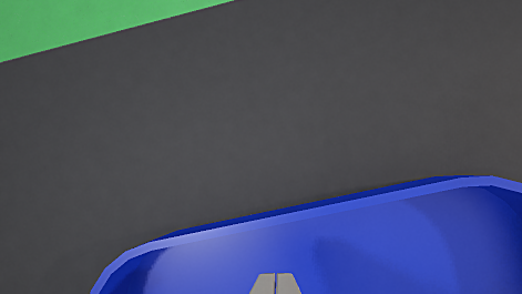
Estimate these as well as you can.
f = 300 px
Operator: Tell me the gap between the fingertips and the spot at pixel (418, 38). [inches]
Robot: 6.3
Operator: Gripper-frame vertical error to the spot at pixel (408, 292), in inches?
Robot: 1.6 down
Operator: how far ahead of the gripper tips is the spot at pixel (408, 292) along its axis
[inches]
Robot: 1.0
Operator: Exercise: find the lateral displacement from the fingertips to the spot at pixel (408, 292). [inches]
Robot: 3.0 to the right
